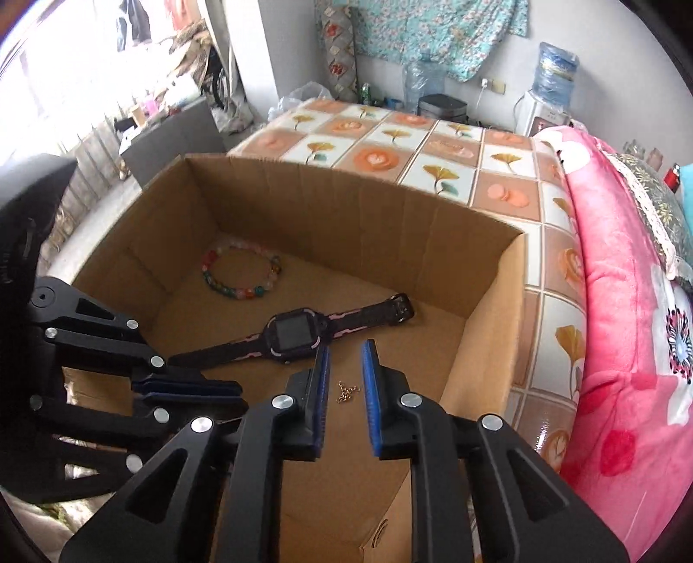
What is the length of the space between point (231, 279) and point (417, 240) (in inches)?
7.40

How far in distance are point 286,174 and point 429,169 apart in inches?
9.53

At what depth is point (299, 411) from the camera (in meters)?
0.078

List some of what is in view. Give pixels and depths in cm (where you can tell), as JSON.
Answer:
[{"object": "pink quilt", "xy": [619, 346]}, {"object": "water dispenser", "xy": [550, 95]}, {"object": "open cardboard box", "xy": [346, 203], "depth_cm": 18.1}, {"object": "tiled floral sheet", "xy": [433, 143], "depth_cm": 38.5}, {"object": "bin", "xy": [442, 108], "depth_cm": 111.1}, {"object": "coloured bead bracelet", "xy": [240, 277]}]

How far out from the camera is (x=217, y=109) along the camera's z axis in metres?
1.488

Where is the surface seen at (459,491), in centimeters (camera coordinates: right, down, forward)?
(2.7, 4.7, 4.3)

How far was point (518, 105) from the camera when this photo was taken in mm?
1141

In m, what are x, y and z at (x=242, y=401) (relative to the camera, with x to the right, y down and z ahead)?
(-0.052, 0.059, 0.121)

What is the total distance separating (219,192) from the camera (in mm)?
237

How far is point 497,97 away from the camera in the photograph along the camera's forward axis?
117.2cm

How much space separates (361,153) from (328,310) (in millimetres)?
268

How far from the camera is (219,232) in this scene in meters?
0.295

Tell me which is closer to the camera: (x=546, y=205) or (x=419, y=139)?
(x=546, y=205)

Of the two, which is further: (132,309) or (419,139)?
(419,139)

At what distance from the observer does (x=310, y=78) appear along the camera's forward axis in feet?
4.522

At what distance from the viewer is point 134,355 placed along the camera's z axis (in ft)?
0.316

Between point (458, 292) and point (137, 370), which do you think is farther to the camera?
point (458, 292)

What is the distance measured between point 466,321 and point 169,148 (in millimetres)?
1534
